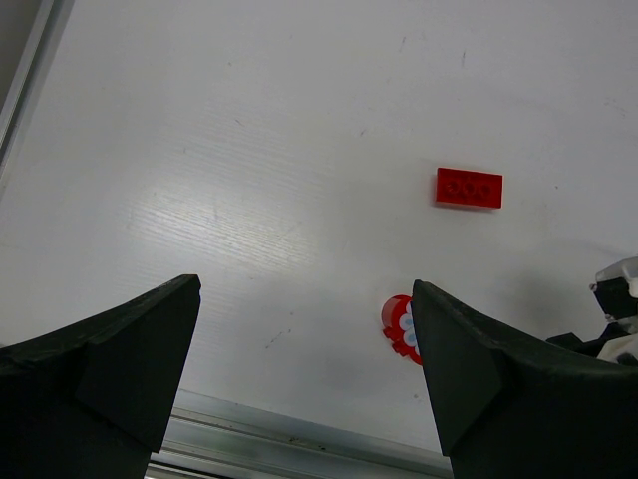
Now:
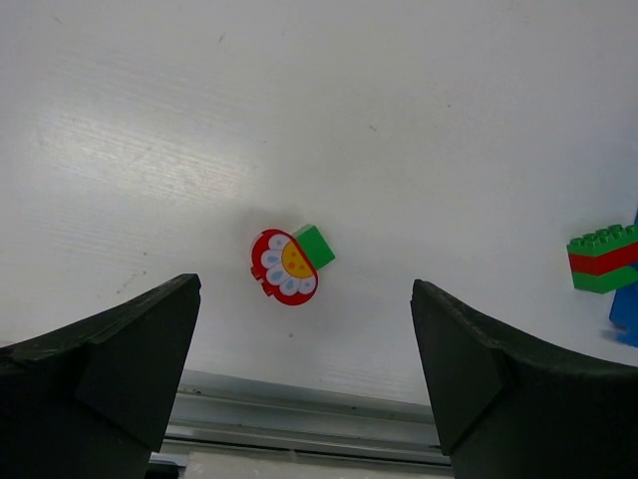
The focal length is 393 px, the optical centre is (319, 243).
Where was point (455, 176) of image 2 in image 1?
[565, 249]
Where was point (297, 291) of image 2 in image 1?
hidden
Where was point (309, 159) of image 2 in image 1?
[434, 232]
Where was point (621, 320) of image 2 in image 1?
out of view
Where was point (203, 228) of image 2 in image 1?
[342, 291]
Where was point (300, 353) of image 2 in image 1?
[424, 414]
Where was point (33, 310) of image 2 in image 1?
[194, 360]
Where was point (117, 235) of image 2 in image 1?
[269, 295]
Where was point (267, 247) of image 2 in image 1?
[405, 311]
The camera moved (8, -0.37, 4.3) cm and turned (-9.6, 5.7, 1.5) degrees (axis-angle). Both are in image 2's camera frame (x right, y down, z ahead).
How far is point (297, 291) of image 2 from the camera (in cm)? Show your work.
Same point in image 1: hidden, so can't triangulate
Depth by eye ≈ 31.0 cm
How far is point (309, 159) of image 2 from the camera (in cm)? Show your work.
Same point in image 1: (434, 232)
Lens distortion: small
Corrected for the turn = (434, 232) rotated by (9.6, -5.7, -1.5) degrees = (393, 164)
Shift in x = 393 - 309 = 84 px
Pixels from centre = 393 - 319 = 74 px
Depth = (focal length × move right - pixels from centre × move ahead) / shift = (393 × 8 - 74 × 4.3) / 84 = (3144 - 318.2) / 84 = 2825.8 / 84 = 33.6 cm
